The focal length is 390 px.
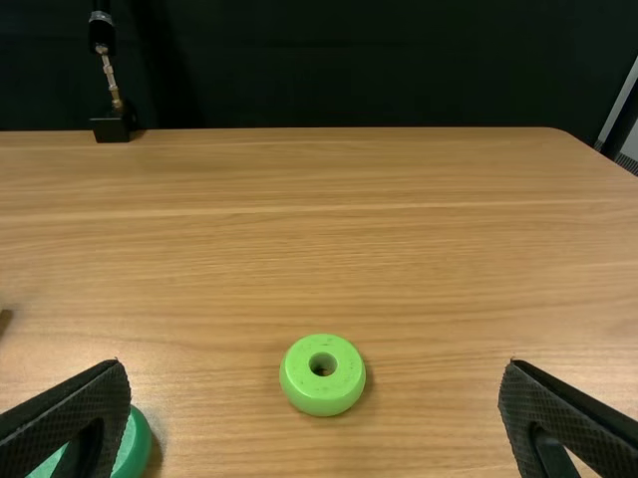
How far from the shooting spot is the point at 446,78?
27.67 inches

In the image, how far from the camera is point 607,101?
2.458 feet

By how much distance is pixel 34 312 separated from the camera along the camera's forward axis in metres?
0.294

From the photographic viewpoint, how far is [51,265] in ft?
1.103

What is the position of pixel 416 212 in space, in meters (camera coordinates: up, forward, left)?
(0.031, 0.419, -0.112)

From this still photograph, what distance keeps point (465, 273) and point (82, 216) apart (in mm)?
381

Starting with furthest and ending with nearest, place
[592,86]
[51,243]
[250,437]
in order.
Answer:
[592,86] > [51,243] > [250,437]

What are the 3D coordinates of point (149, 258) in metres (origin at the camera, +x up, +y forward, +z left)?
(-0.016, 0.347, 0.147)

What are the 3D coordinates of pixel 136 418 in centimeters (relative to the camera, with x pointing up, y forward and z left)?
(-9.7, 20.9, 9.6)

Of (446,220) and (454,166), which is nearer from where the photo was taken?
(446,220)

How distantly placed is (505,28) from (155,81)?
615 mm

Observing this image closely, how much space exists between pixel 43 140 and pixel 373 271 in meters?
0.511

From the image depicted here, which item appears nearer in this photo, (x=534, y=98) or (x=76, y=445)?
(x=76, y=445)

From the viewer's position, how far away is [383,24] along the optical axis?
644 millimetres

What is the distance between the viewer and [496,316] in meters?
0.302

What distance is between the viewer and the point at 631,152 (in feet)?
3.369

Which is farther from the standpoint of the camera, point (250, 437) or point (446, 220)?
point (446, 220)

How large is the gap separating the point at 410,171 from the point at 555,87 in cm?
45.8

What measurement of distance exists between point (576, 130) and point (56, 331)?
929mm

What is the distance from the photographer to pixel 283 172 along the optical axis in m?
0.482

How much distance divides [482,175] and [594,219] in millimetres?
131

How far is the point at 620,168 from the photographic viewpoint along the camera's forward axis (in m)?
0.519

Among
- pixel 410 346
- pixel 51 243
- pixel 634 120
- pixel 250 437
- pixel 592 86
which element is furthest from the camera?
pixel 634 120
